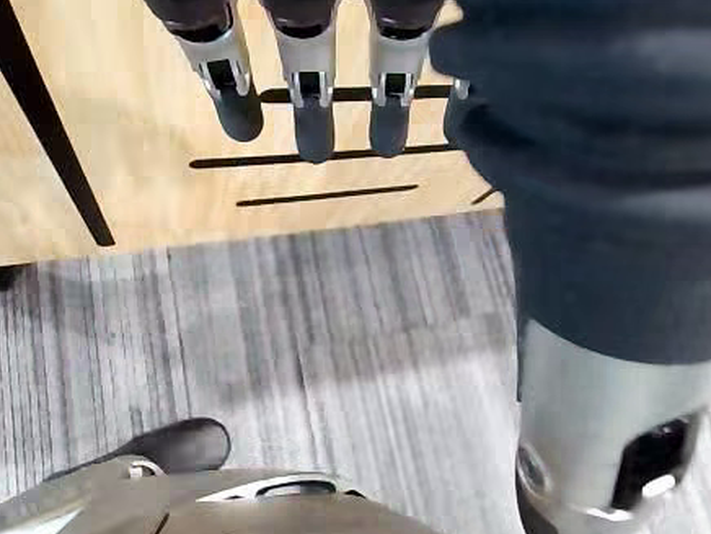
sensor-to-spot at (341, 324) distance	63 centimeters
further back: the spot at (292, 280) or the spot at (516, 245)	the spot at (292, 280)
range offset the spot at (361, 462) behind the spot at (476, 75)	52 centimeters
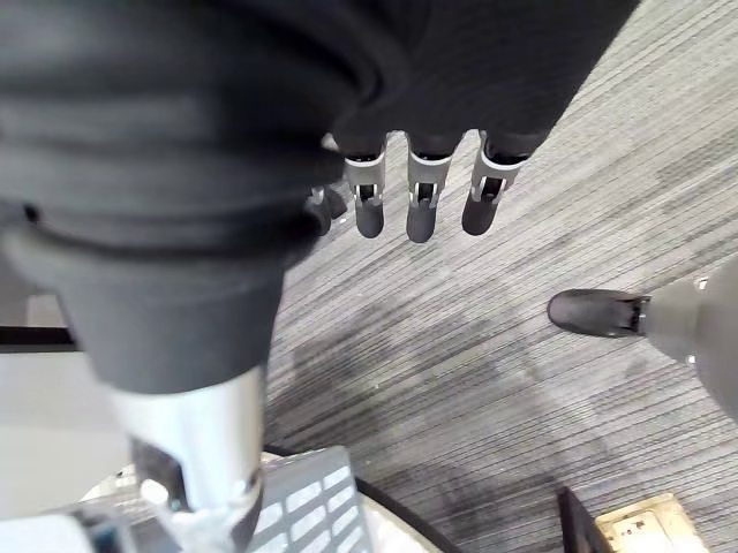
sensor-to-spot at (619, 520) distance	50 centimeters
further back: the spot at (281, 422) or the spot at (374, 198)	the spot at (281, 422)
